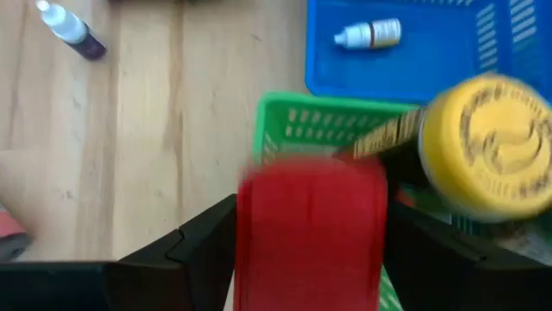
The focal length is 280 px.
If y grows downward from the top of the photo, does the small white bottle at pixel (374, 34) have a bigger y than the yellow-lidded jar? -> No.
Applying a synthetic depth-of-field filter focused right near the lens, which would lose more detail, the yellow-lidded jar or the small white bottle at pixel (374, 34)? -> The small white bottle.
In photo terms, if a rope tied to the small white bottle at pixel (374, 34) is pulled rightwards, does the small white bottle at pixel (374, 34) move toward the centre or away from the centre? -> Away from the centre.
